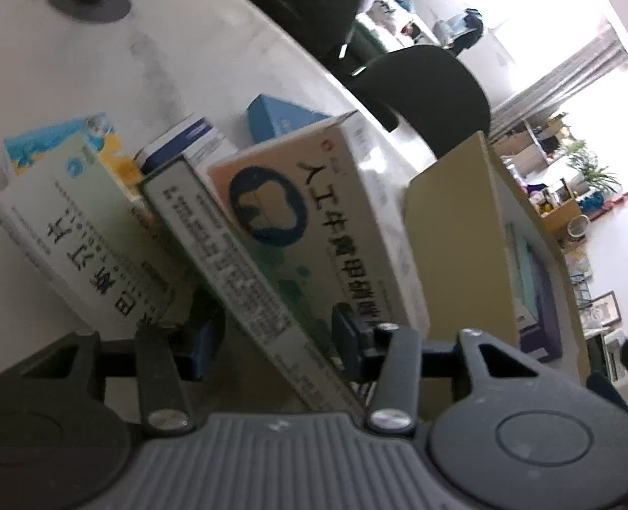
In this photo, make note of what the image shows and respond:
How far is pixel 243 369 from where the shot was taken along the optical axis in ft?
0.680

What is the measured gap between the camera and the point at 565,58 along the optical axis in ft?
11.166

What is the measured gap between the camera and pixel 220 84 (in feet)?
0.992

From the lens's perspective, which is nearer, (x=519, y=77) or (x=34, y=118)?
(x=34, y=118)

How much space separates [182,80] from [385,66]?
785 millimetres

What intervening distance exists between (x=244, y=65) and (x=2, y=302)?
1.010 ft

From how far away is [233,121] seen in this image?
0.293m

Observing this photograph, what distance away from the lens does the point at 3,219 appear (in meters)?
0.107

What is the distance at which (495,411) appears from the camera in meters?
0.060

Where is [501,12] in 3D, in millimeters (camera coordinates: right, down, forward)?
(2292, -2751, 3385)

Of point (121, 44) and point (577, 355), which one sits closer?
point (121, 44)

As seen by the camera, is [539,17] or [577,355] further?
[539,17]

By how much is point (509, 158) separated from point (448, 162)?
4353 mm

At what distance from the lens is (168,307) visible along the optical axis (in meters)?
0.161

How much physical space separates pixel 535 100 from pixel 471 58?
95.9 cm

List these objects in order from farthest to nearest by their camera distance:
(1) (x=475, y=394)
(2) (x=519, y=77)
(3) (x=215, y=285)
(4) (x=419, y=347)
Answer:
1. (2) (x=519, y=77)
2. (3) (x=215, y=285)
3. (4) (x=419, y=347)
4. (1) (x=475, y=394)

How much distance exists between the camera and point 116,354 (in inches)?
3.42

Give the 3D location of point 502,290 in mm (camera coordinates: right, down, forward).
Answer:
(123, 25, 227)

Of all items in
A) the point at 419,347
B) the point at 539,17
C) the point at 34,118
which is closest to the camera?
the point at 419,347

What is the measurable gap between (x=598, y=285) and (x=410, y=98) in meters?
2.414

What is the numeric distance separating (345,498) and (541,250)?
0.517m

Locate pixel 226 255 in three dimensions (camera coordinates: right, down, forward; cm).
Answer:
(-2.8, 0.0, 11.8)

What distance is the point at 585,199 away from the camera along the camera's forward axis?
273.3 centimetres
